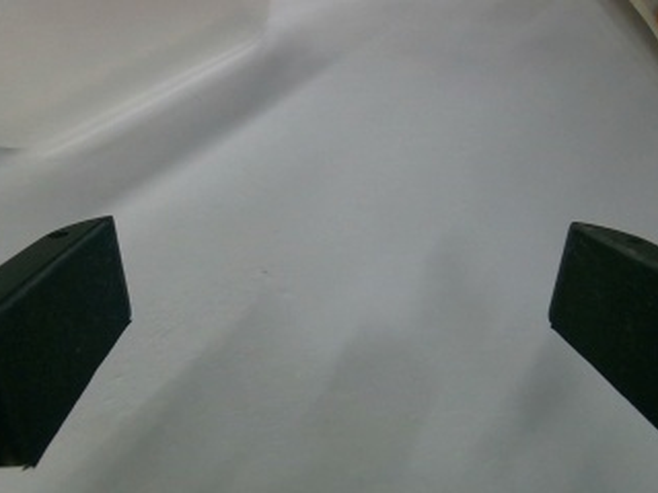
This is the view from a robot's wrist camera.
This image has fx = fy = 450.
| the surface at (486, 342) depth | 13 cm |
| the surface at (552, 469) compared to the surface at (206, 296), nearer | the surface at (552, 469) |
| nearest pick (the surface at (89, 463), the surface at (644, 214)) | the surface at (89, 463) |
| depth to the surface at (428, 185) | 16 cm |
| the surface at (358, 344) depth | 13 cm |
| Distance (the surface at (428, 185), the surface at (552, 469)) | 9 cm |
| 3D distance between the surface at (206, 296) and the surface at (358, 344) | 5 cm |
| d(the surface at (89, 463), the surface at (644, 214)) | 19 cm |
